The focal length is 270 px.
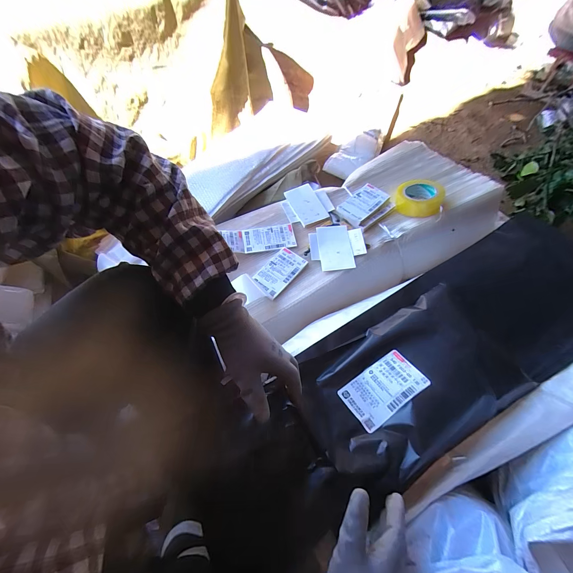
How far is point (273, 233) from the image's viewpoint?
2.246 feet

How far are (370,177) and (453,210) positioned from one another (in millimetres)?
240

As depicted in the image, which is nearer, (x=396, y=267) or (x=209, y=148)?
(x=396, y=267)

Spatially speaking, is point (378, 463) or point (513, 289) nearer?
point (378, 463)

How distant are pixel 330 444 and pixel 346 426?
0.04m

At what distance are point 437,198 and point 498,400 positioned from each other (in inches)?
18.07

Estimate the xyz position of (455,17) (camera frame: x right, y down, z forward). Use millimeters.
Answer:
(905, -1440, 1425)

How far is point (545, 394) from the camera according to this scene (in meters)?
0.46

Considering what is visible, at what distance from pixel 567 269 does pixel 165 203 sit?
2.743 ft

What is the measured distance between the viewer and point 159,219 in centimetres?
25.7

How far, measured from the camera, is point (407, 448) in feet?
1.22

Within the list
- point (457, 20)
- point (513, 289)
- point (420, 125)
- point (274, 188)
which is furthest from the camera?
point (457, 20)

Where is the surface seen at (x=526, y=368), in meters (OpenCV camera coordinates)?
(0.437, 0.150, 0.485)

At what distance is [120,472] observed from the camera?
0.32 meters

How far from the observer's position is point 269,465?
1.148ft

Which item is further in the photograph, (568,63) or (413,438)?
(568,63)

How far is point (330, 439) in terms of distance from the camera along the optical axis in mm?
369

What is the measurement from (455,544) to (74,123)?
61.2 cm

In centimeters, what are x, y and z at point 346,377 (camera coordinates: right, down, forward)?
(10.0, 15.4, 44.8)

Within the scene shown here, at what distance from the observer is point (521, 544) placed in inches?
12.68

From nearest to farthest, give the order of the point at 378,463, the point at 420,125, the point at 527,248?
1. the point at 378,463
2. the point at 527,248
3. the point at 420,125

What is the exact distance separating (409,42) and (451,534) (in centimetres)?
197.2

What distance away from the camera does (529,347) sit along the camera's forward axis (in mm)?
507
